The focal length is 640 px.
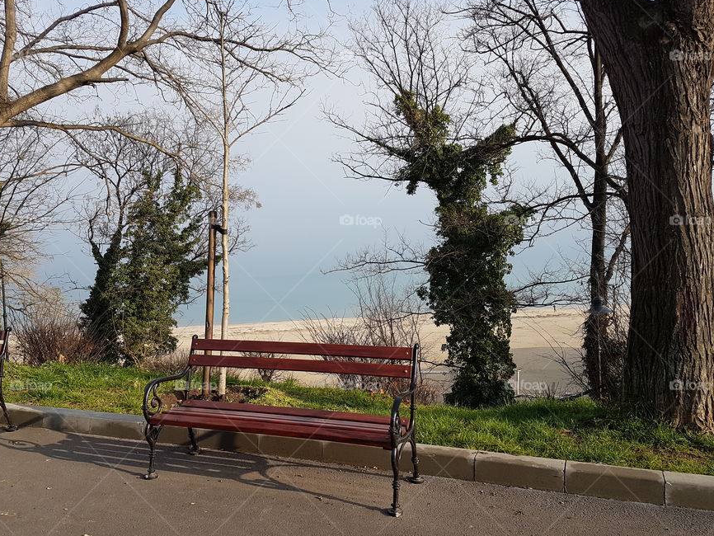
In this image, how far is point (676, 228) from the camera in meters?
5.97

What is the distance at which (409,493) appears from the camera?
15.2ft

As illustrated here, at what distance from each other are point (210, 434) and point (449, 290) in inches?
390

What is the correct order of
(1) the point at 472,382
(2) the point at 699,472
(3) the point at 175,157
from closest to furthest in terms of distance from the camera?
(2) the point at 699,472 < (3) the point at 175,157 < (1) the point at 472,382

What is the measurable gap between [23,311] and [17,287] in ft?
9.12

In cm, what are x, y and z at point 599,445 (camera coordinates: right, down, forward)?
(201, 147, 534)

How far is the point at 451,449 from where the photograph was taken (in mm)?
5082

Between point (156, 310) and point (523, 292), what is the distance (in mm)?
9662

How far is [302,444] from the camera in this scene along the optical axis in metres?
5.40

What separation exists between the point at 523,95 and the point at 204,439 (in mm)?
12944

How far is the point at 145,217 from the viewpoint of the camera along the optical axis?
60.5 ft

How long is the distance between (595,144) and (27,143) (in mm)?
15895

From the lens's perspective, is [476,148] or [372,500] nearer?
[372,500]

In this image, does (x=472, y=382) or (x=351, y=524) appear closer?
(x=351, y=524)

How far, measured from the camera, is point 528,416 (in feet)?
21.3

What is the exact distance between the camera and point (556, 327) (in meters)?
27.5

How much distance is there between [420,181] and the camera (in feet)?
52.3

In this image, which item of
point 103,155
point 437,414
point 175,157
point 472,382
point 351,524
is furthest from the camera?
point 103,155

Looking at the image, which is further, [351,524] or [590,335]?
[590,335]

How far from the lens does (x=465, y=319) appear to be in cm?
1455

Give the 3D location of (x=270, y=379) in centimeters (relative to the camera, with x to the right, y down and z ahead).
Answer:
(-168, 216, 1238)

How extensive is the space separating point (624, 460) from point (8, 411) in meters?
5.89

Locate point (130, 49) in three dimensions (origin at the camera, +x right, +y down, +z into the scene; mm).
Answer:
(-3709, -3587, 10472)
